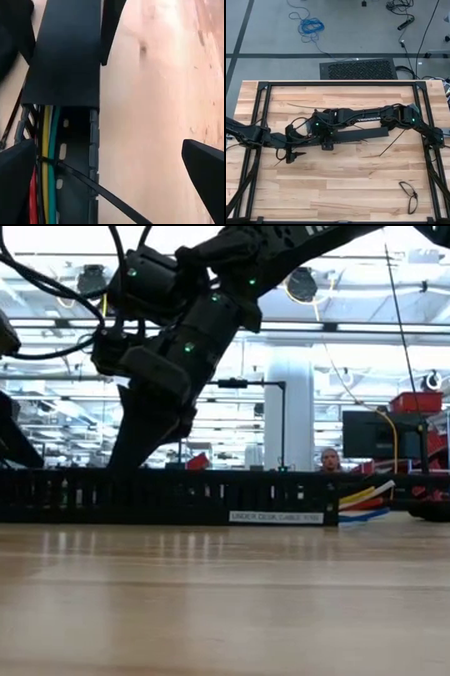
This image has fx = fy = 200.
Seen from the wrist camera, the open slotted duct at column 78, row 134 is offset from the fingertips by 2.2cm left.
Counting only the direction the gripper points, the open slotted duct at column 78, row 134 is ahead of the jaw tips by 4.8cm.
